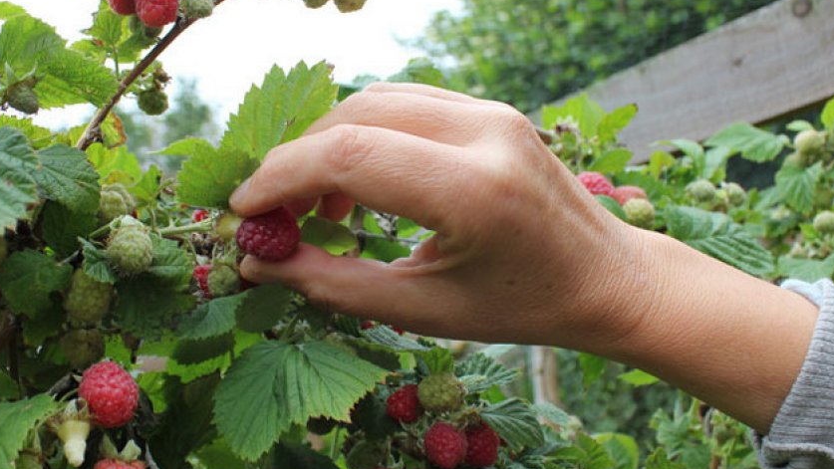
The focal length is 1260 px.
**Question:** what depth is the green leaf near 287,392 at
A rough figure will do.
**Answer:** 43 cm

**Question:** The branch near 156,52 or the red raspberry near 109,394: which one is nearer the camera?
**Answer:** The red raspberry

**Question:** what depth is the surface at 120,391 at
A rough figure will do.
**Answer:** 40 cm

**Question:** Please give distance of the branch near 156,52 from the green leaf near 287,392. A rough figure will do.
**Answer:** 14 cm

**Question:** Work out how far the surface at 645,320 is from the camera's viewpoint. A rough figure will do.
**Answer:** 48 cm

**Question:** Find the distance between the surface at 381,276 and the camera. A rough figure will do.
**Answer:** 45 cm

